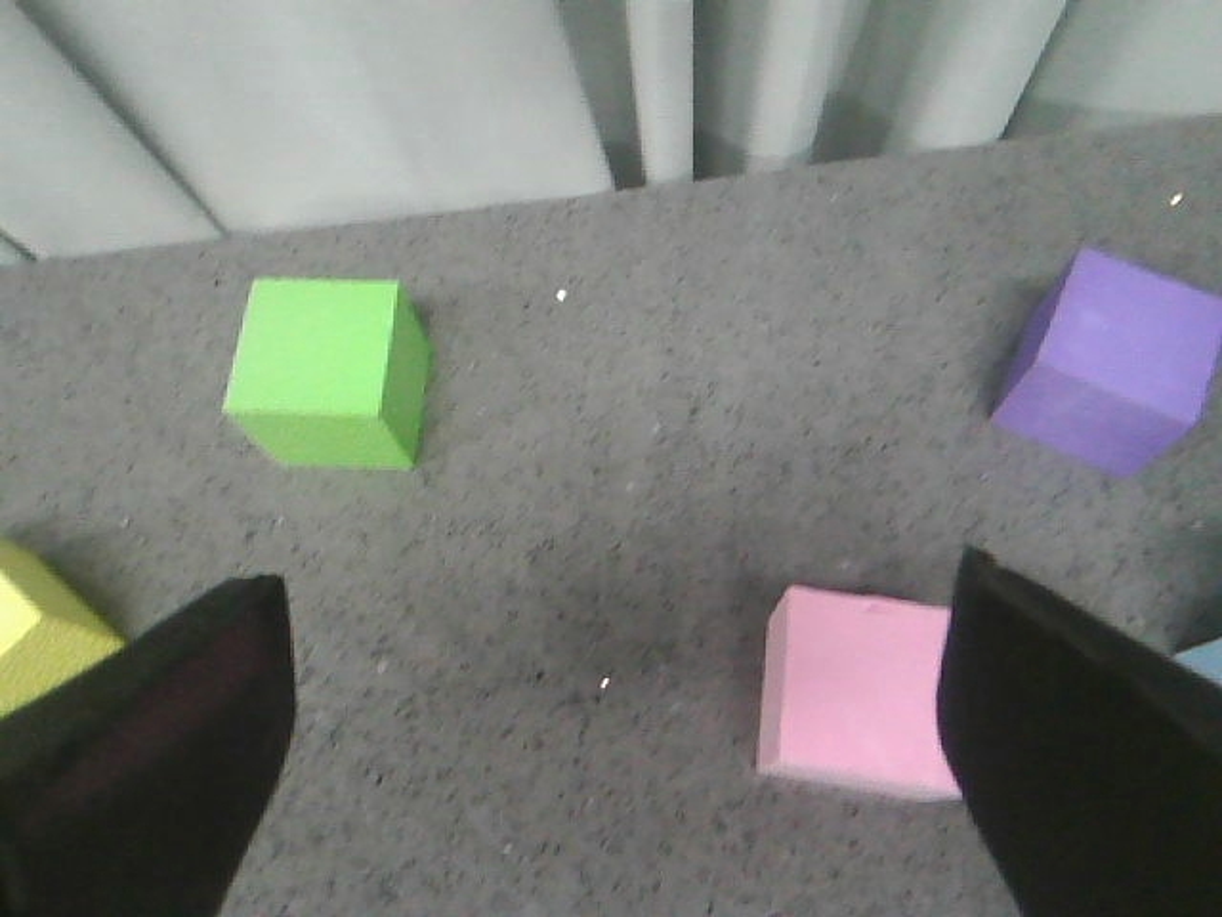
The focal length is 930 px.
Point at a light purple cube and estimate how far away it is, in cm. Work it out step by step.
Pixel: (1117, 352)
Opposite edges: (1079, 459), (1151, 272)
Apparent span = √((1151 - 1079)² + (459 - 272)²) = 200 px
Physical span ≈ 7.9 cm
Depth = focal length × physical span / apparent span = 930 × 7.9 / 200 = 36.7 cm
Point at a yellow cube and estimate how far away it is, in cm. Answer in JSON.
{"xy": [52, 639], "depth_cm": 33.5}
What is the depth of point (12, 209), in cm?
42.4
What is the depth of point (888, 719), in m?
0.306
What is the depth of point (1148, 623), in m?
0.374
